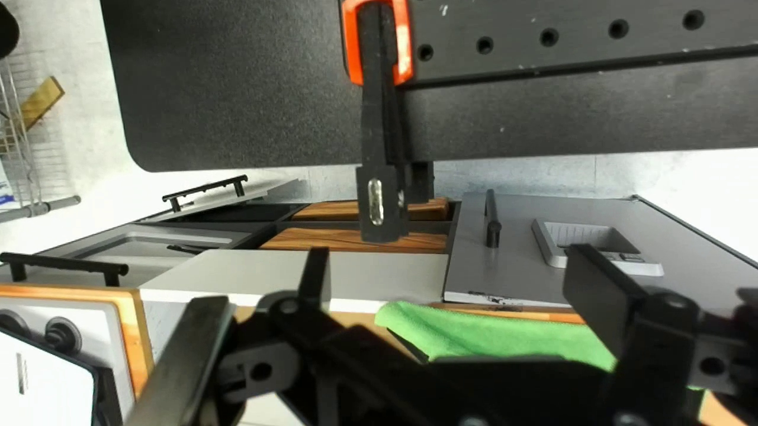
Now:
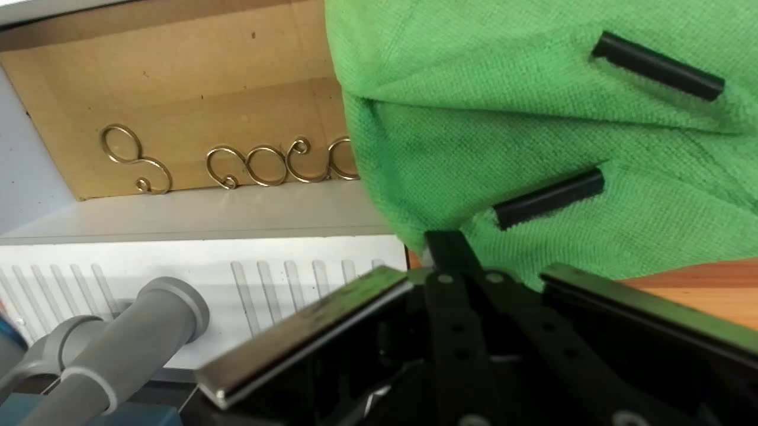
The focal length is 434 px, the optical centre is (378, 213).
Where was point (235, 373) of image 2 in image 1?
on the gripper
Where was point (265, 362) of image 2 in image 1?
on the gripper
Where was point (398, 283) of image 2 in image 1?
on the gripper
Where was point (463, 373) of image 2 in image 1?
on the gripper
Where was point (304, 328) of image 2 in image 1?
on the gripper
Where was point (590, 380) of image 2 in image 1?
on the gripper
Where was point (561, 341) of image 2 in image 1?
on the gripper
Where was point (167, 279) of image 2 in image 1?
out of view
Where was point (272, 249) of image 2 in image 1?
out of view
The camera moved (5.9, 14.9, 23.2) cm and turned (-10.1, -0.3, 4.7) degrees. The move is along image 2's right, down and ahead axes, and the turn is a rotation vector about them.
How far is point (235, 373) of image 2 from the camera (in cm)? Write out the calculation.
In image 1: it moves with the camera, so can't triangulate
Depth by eye ≈ 8.7 cm
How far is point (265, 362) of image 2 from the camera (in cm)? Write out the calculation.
In image 1: it moves with the camera, so can't triangulate
Depth by eye ≈ 8.9 cm
